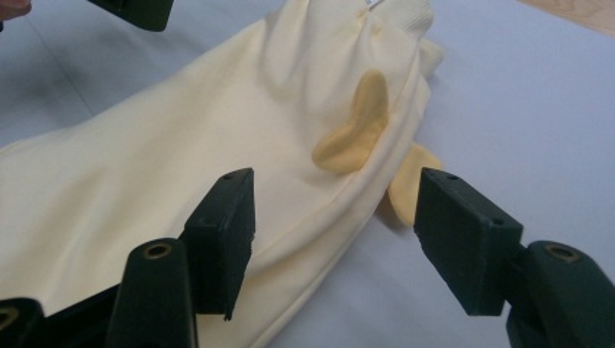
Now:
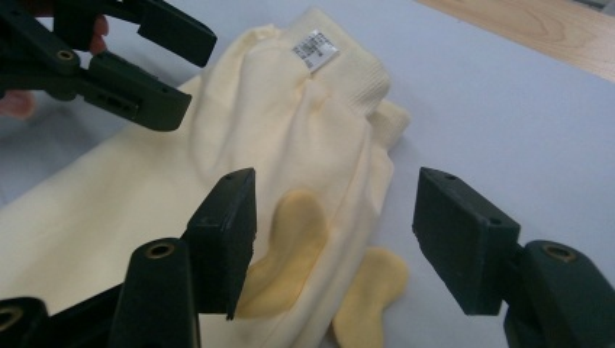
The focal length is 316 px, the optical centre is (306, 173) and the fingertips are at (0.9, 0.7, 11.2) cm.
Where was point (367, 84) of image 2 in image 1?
[417, 15]
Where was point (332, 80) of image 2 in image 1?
[388, 12]
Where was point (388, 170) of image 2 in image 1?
[427, 93]
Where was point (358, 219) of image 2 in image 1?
[408, 115]
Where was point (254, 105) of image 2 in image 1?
[324, 28]
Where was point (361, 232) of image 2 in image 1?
[410, 127]
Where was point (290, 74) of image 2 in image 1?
[353, 7]
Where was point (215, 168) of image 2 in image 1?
[288, 81]
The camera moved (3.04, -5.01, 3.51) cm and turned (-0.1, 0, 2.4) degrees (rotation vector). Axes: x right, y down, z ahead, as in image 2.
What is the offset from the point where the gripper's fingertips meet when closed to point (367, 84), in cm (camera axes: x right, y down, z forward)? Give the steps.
Same point in image 1: (417, 15)
Lens distortion: small
With the camera's turn undone = (417, 15) rotated by (0.1, 0, -2.4) degrees = (410, 10)
Disparity in y = 10 - 84 = -74 px
Pixels from centre = 10 - 173 = -163 px
Depth = (focal length * move down - pixels from centre * move ahead) / disparity = (316 * (-5.01) - (-163) * 3.51) / (-74) = (-1583.16 - (-572.13)) / (-74) = -1011.03 / (-74) = 13.7 cm
Right of the camera = (x - centre x) * depth / focal length = (367 - 306) * 13.7 / 316 = 2.6 cm
Down from the camera = (y - centre y) * depth / focal length = (84 - 173) * 13.7 / 316 = -3.9 cm
Offset = (right, down, depth) - fingertips = (2.6, -3.9, 13.7) - (0.9, 0.7, 11.2) = (1.7, -4.6, 2.5) cm
Would closing now pinch that exact spot? no
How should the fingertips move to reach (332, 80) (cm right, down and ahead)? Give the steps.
Same point in image 1: (388, 12)
Lens distortion: small
With the camera's turn undone = (388, 12) rotated by (0.1, 0, -2.4) degrees = (381, 8)
Disparity in y = 8 - 80 = -72 px
Pixels from centre = 8 - 173 = -165 px
Depth = (focal length * move down - pixels from centre * move ahead) / disparity = (316 * (-5.01) - (-165) * 3.51) / (-72) = (-1583.16 - (-579.15)) / (-72) = -1004.01 / (-72) = 13.9 cm
Right of the camera = (x - centre x) * depth / focal length = (332 - 306) * 13.9 / 316 = 1.1 cm
Down from the camera = (y - centre y) * depth / focal length = (80 - 173) * 13.9 / 316 = -4.1 cm
Offset = (right, down, depth) - fingertips = (1.1, -4.1, 13.9) - (0.9, 0.7, 11.2) = (0.2, -4.8, 2.7) cm
Would closing now pinch that exact spot? no
